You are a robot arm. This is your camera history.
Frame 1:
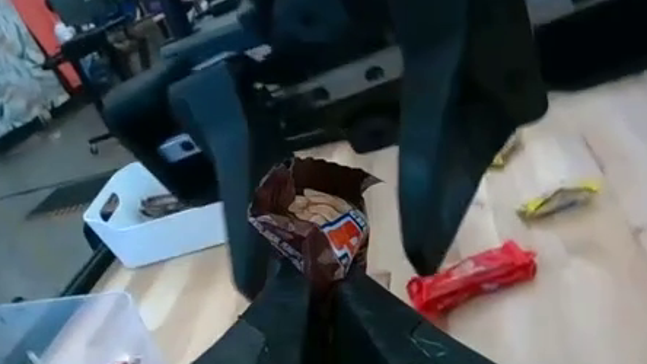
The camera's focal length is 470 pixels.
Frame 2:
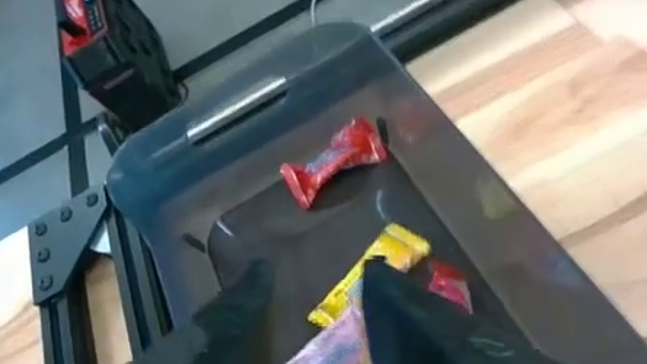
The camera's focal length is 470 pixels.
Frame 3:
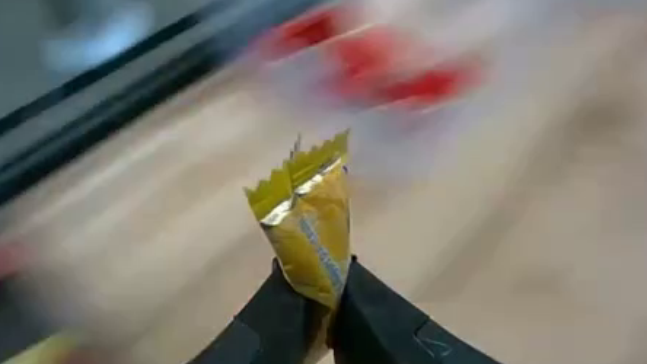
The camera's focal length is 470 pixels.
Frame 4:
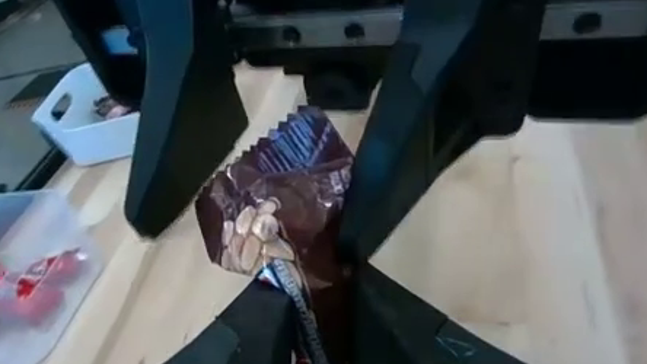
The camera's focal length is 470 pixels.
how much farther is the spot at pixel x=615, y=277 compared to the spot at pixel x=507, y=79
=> ~16.9 cm
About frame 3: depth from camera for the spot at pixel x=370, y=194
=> ~32.1 cm
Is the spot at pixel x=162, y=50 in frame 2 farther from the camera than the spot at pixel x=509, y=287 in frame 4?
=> yes
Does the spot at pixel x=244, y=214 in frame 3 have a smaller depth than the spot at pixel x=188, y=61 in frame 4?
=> no
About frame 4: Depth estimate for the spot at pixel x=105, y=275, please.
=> ~41.8 cm
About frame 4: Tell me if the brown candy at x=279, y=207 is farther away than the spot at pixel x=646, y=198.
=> no
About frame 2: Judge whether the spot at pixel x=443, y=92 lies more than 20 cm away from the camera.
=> yes
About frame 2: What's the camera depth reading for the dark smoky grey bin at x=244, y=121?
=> ~24.2 cm
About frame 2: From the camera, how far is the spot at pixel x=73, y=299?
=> ~26.3 cm
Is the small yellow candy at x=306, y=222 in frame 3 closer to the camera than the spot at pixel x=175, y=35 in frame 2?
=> yes
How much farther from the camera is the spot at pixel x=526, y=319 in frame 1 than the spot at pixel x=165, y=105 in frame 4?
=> 20.5 cm
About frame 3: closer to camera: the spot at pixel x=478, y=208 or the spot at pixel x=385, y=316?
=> the spot at pixel x=385, y=316
